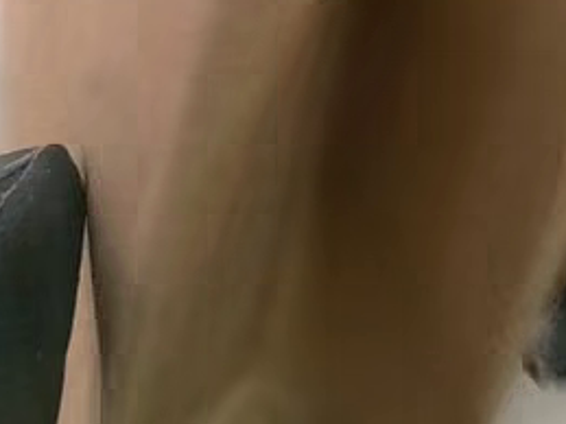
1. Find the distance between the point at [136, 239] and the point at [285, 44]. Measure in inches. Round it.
approximately 1 inch
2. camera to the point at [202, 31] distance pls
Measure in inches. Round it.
approximately 3 inches
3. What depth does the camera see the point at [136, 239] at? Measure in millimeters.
approximately 87 millimeters
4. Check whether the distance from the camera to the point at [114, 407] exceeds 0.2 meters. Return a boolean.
false
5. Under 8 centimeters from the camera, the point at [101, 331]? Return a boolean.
false
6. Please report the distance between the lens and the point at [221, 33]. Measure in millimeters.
approximately 71 millimeters
